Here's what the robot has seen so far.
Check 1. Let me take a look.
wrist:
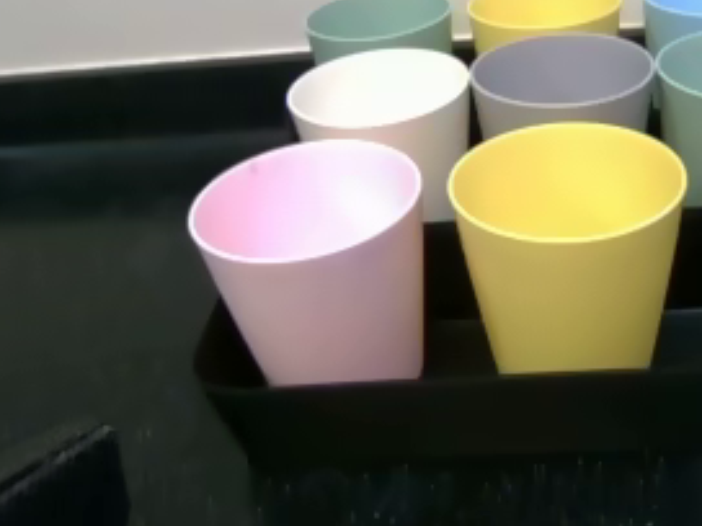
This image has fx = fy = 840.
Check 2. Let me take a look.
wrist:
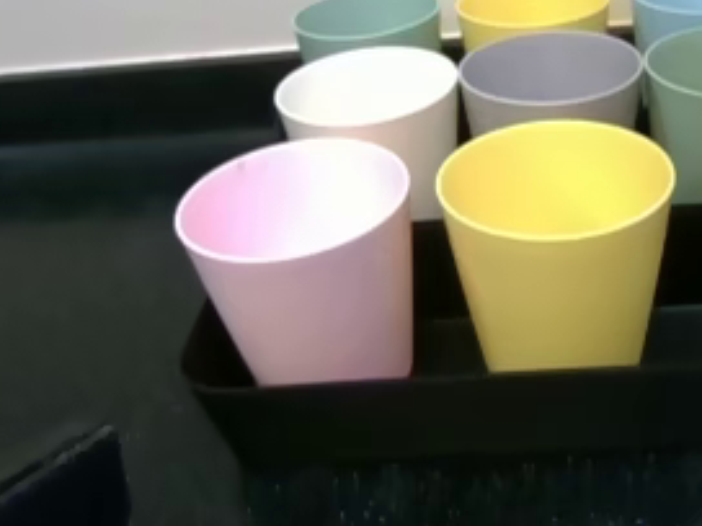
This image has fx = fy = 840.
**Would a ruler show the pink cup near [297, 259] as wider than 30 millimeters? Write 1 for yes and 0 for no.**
1

